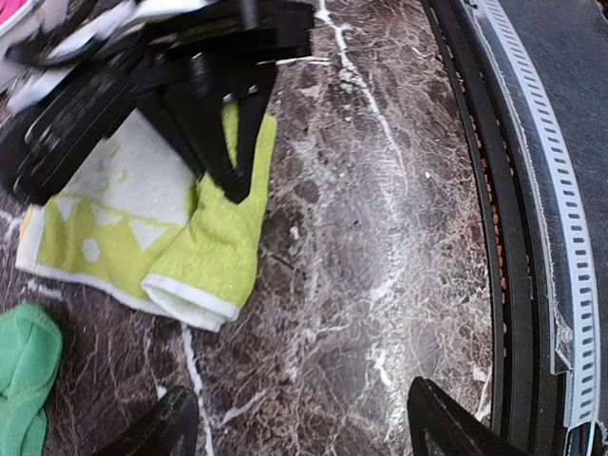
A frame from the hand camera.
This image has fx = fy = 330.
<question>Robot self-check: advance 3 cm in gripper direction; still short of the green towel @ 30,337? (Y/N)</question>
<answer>Y</answer>
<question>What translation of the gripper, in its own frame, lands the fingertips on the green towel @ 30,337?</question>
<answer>181 mm left, 44 mm down, 53 mm forward</answer>
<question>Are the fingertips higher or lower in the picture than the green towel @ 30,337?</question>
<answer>lower</answer>
